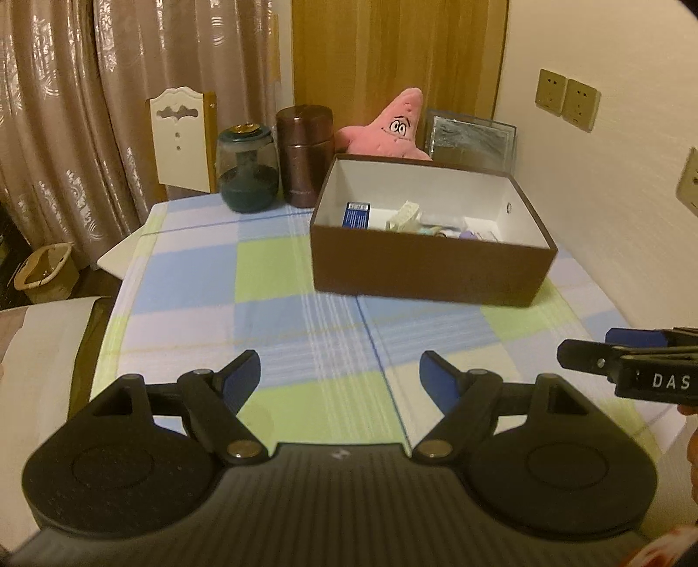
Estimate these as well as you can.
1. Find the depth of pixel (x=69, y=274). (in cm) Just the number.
135.4
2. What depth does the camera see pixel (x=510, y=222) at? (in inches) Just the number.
21.5
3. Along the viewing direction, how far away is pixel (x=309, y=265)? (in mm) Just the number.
527
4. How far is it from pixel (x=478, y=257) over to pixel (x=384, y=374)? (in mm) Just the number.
192
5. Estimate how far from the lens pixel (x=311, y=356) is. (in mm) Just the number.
398
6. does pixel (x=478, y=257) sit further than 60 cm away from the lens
no
